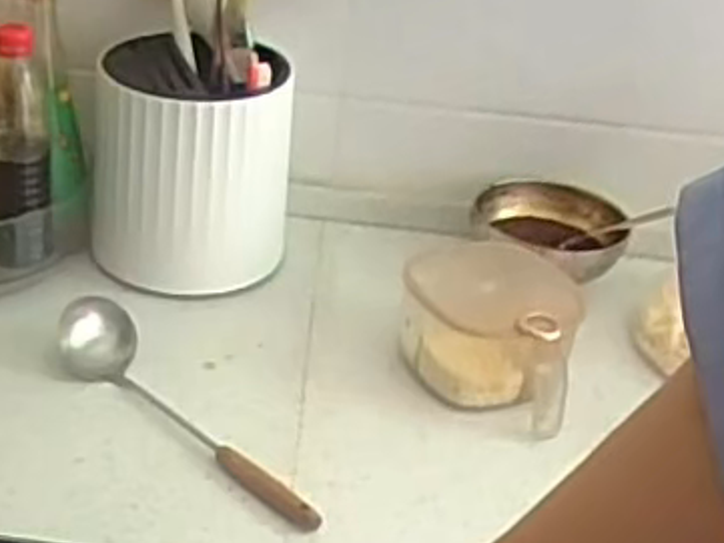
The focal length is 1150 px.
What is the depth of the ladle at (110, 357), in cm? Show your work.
Edges: (71, 301), (303, 532)
Physical size ≈ 26.6 cm
Size in the image = sqrt((303 - 71)^2 + (532 - 301)^2) = 327 px
Depth = focal length * physical size / size in the image = 1150 * 26.6 / 327 = 93.5 cm
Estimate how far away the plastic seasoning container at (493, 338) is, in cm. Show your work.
Edges: (534, 252), (535, 437)
Physical size ≈ 16.2 cm
Size in the image = sqrt((535 - 534)^2 + (437 - 252)^2) = 185 px
Depth = focal length * physical size / size in the image = 1150 * 16.2 / 185 = 100.7 cm
